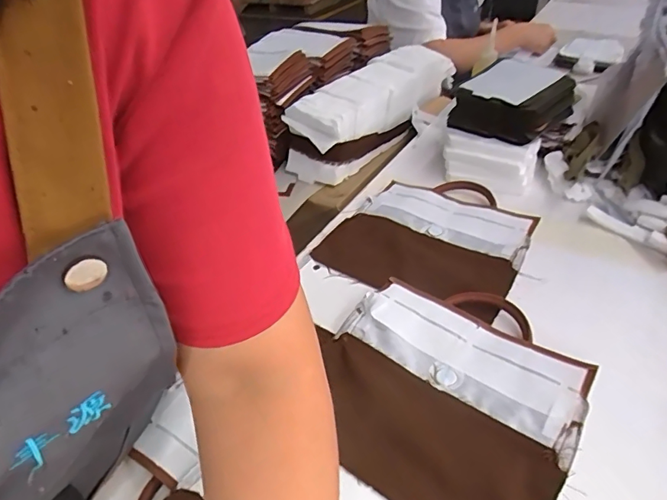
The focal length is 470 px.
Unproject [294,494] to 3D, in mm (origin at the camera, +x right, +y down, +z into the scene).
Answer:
(-20, 122, 237)

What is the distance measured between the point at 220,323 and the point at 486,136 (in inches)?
25.97

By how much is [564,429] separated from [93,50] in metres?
0.45

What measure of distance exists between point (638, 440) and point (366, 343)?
261 mm

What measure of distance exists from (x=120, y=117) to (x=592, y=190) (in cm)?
72.9

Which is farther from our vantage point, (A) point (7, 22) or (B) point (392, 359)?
(B) point (392, 359)

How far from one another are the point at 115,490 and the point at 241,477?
0.761 feet

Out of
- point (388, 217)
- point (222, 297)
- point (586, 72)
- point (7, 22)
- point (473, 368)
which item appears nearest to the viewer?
point (7, 22)

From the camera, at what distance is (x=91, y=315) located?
6.83 inches

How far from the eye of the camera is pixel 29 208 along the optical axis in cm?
15.5

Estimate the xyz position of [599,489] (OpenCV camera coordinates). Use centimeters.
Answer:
(21.6, 19.4, 38.4)

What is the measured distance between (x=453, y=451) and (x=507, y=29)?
1.34m

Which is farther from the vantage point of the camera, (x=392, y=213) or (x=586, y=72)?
(x=586, y=72)

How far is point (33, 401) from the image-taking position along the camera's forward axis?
166 mm

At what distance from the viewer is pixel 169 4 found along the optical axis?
6.68 inches

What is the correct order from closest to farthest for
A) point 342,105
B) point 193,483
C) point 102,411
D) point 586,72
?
point 102,411 → point 193,483 → point 342,105 → point 586,72

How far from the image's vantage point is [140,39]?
0.17 meters

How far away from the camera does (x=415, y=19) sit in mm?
1184

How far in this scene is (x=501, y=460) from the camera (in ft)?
1.33

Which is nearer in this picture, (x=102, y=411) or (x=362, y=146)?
(x=102, y=411)

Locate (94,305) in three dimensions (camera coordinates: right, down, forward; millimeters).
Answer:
(-88, 20, 173)

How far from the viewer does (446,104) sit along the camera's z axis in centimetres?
106.8

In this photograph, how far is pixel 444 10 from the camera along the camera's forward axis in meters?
1.26
